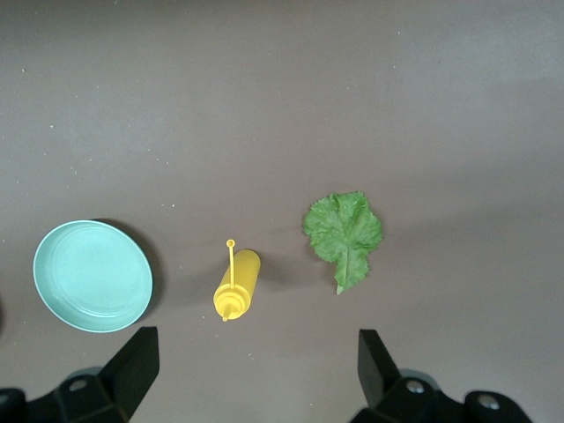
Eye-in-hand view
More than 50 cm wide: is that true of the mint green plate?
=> No.
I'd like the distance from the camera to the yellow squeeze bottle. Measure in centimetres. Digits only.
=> 28.7
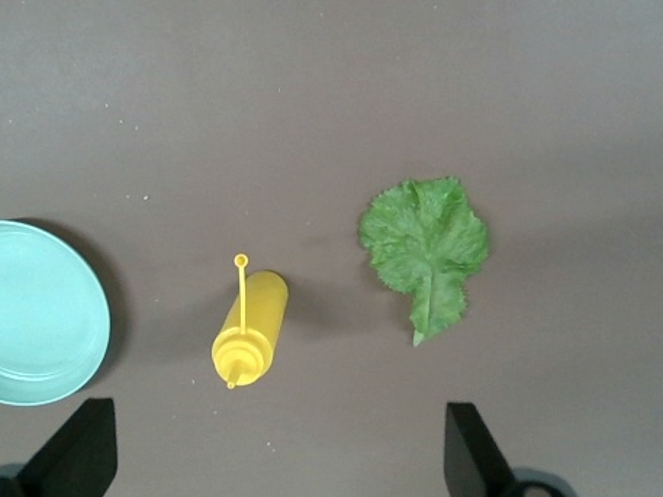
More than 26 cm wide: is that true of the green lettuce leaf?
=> No.
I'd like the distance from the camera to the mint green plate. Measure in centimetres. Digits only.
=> 57.6
